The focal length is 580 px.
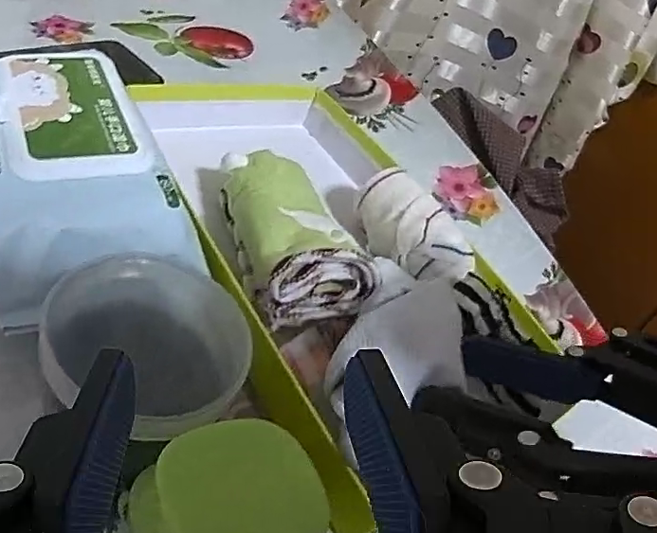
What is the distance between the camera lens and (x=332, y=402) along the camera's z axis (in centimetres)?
22.8

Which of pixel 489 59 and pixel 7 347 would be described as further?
pixel 489 59

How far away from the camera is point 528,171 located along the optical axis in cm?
71.7

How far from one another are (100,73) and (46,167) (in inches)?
3.10

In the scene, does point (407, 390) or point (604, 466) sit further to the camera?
point (407, 390)

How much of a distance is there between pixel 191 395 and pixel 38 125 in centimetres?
13.6

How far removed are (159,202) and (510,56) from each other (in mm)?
755

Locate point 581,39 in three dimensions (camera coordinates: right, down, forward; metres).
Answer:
(0.426, -0.355, 0.838)

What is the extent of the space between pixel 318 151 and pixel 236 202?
148mm

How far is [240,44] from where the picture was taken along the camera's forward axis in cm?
50.9

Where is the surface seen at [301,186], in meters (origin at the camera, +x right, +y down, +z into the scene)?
(-0.014, -0.042, 0.310)

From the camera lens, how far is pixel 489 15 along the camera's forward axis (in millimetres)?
788

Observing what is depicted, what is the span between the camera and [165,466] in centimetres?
15.1

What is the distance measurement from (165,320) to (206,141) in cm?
20.5

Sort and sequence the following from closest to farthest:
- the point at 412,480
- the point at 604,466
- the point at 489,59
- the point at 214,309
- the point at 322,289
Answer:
the point at 412,480 < the point at 604,466 < the point at 214,309 < the point at 322,289 < the point at 489,59

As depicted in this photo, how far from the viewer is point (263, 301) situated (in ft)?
0.839

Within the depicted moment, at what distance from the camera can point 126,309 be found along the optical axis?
0.190m

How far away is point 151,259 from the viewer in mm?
200

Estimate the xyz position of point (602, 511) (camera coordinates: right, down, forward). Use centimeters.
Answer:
(4.4, 3.9, 7.9)

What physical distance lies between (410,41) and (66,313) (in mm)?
756

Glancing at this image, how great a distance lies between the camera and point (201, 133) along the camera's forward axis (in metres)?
0.377

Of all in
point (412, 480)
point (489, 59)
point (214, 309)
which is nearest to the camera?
point (412, 480)

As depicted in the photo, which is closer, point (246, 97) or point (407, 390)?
point (407, 390)
